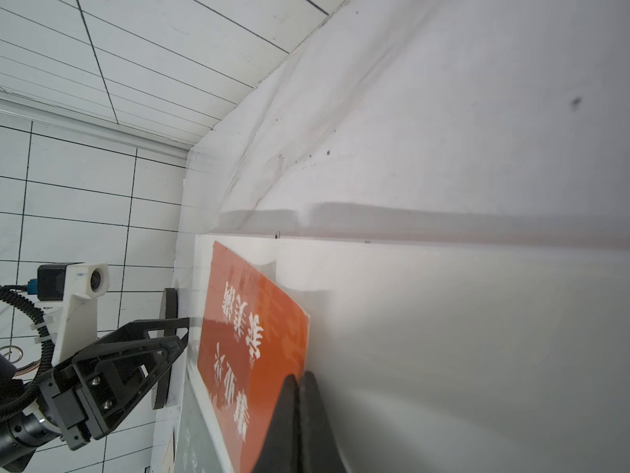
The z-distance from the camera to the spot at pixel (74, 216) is 19.9 inches.
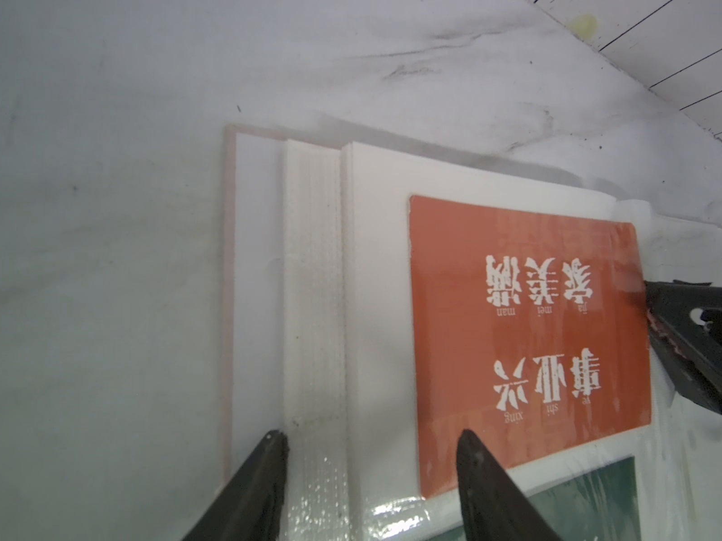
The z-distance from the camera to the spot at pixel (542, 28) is 7.4 inches.
